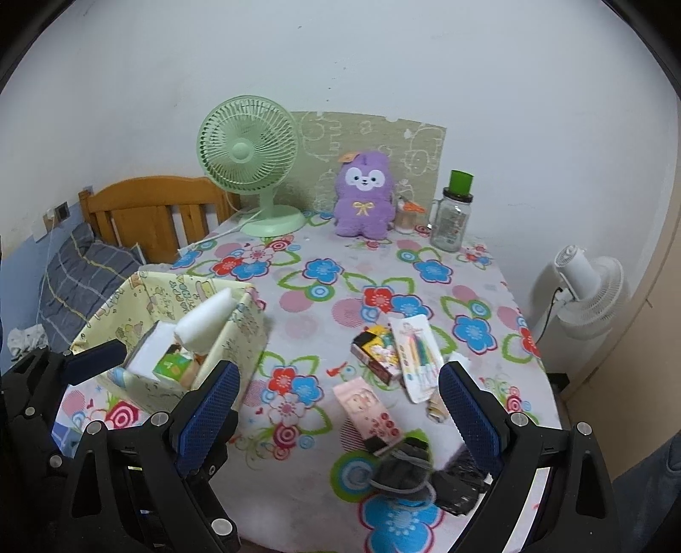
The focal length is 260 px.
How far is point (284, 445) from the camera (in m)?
0.233
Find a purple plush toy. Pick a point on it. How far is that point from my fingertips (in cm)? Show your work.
Where the fingertips would meet: at (340, 363), depth: about 12.9 cm
Purple plush toy: at (365, 210), depth: about 56.2 cm
Forward = object depth - fingertip depth = 56.2 - 12.9 = 43.3 cm
Right of the fingertips: about 5.9 cm
Down from the fingertips: about -21.7 cm
Total distance = sqrt(forward^2 + right^2 + down^2) = sqrt(43.3^2 + 5.9^2 + (-21.7)^2) = 48.8 cm
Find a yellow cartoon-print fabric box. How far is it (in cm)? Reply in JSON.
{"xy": [147, 298], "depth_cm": 30.8}
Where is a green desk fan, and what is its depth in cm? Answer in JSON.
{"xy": [247, 143], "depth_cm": 41.3}
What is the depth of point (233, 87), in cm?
51.5
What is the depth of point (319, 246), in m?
0.555
